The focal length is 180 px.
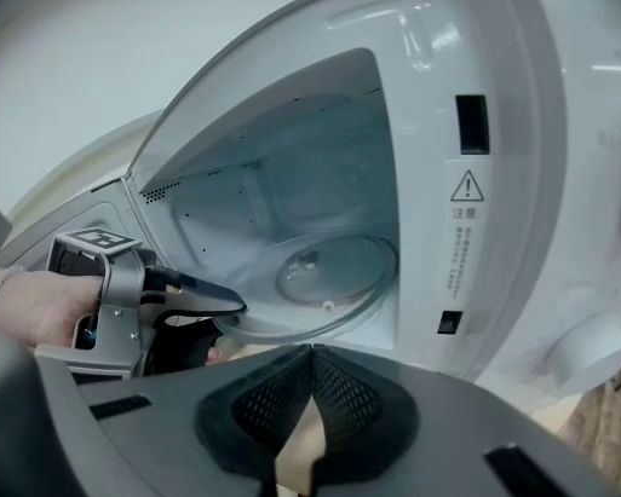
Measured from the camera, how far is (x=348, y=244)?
28.7 cm

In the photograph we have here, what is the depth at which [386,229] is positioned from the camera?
1.010 feet

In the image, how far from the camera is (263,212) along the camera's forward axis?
1.335 ft

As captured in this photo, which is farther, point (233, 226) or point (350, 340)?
point (233, 226)

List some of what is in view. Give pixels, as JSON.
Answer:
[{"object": "control panel", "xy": [581, 194]}, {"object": "clear glass turntable plate", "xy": [322, 275]}]

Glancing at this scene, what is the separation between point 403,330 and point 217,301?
6.52 inches

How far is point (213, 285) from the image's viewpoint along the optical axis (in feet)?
0.582

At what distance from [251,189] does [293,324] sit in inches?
12.27

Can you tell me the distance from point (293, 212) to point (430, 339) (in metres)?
0.364

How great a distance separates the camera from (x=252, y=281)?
0.273m

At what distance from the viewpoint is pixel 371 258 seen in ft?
0.761

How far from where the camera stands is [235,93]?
0.251 ft

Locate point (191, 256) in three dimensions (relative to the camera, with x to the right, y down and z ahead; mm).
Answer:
(-187, 12, 259)

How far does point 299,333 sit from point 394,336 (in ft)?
0.267

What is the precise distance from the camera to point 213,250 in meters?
0.302

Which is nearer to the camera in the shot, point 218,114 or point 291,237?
point 218,114

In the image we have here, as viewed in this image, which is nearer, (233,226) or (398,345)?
(398,345)

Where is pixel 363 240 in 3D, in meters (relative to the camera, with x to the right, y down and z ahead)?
(0.086, -0.014, 0.287)
